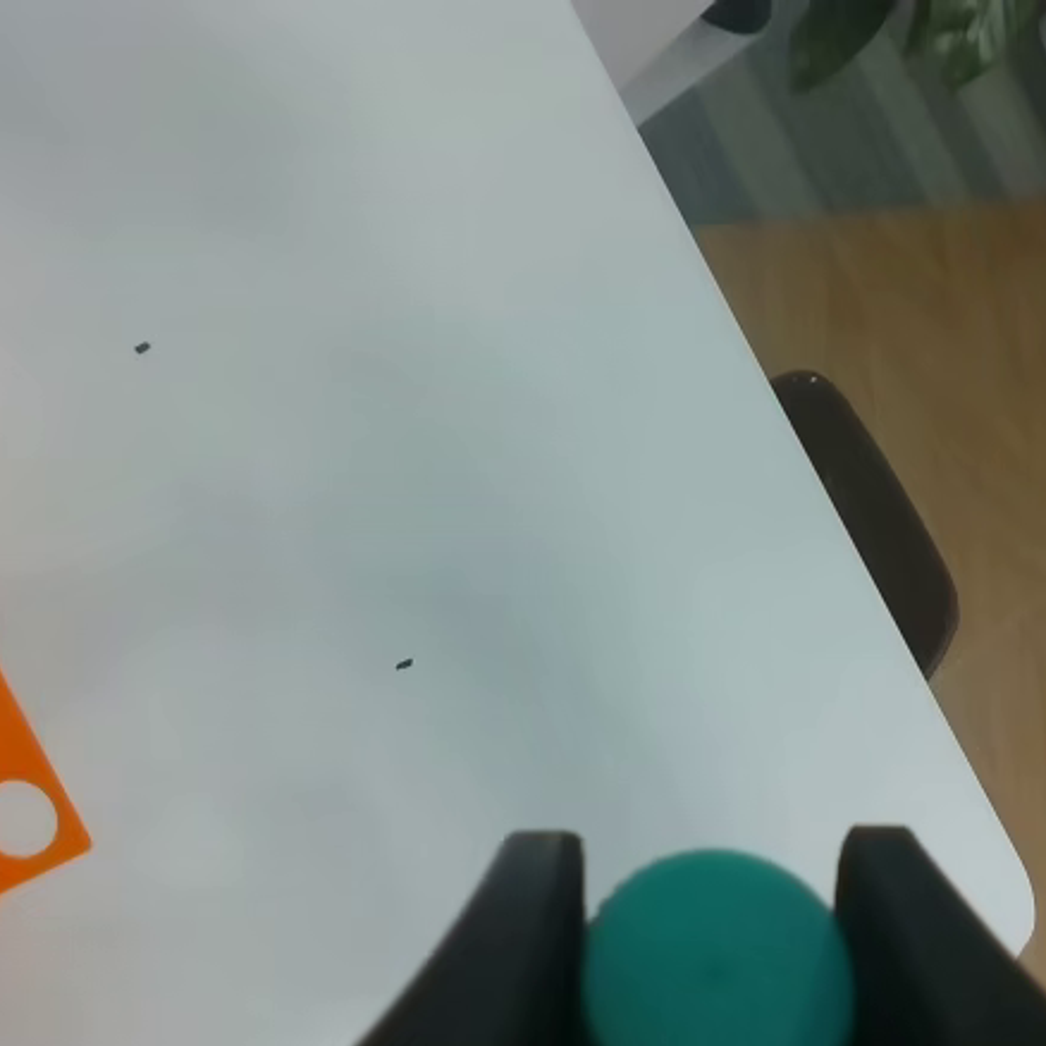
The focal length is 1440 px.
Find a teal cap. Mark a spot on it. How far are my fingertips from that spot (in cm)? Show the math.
Where the fingertips would meet: at (709, 934), depth: about 12.4 cm
Teal cap: at (717, 977), depth: about 10.5 cm
Ahead = object depth - fingertip depth = 10.5 - 12.4 = -1.9 cm
Right of the fingertips: about 0.0 cm
Down from the fingertips: about -0.2 cm
Straight-line distance = sqrt(ahead^2 + right^2 + down^2) = sqrt((-1.9)^2 + 0.0^2 + (-0.2)^2) = 1.9 cm
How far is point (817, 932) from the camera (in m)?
0.108
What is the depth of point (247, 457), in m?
0.434
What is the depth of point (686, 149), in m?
2.430
